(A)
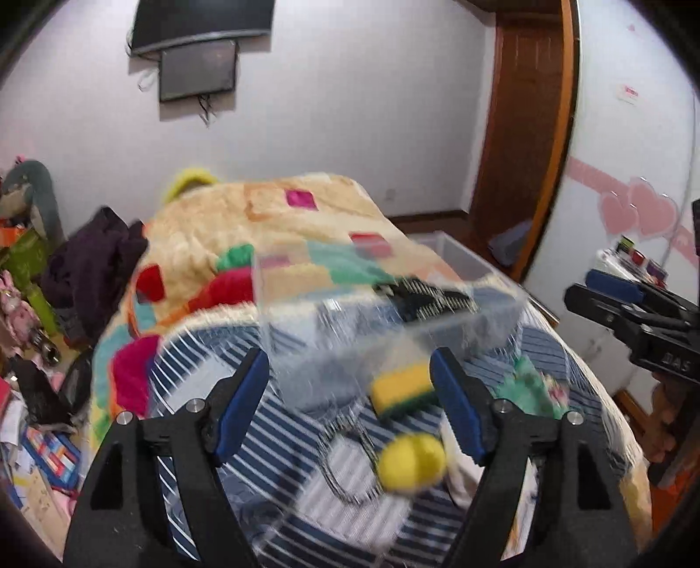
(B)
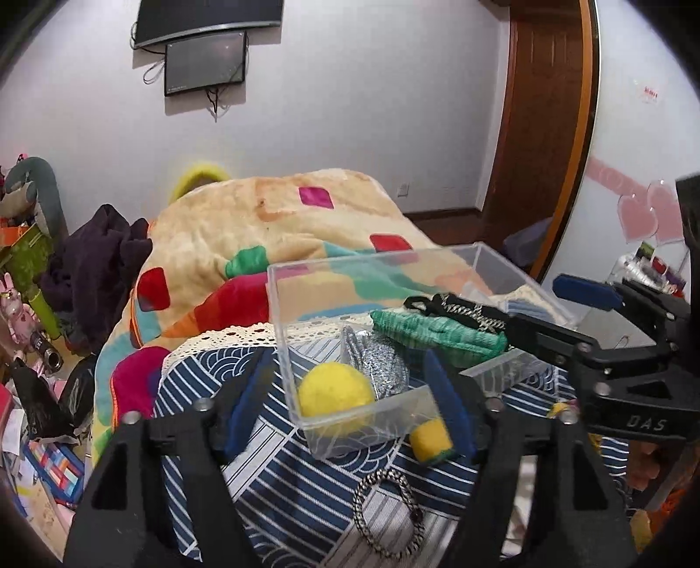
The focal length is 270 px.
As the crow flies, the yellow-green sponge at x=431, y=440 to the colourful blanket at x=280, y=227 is 0.508 m.
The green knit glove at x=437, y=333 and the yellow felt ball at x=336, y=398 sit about 0.089 m from each other.
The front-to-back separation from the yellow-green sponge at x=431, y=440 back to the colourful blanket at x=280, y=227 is 0.410 m.
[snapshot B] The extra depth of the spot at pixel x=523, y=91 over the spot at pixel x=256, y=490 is 1.173 m.
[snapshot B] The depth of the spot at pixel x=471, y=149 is 1.783 m.
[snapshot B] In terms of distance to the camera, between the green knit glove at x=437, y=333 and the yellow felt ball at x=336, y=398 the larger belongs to the green knit glove.
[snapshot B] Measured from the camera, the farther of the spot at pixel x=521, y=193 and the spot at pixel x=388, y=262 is the spot at pixel x=521, y=193.
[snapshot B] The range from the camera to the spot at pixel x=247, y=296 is 0.383 m.
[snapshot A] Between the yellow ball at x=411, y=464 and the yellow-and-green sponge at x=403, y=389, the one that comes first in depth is the yellow ball.
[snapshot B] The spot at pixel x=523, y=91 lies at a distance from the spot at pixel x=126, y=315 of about 2.471 m.
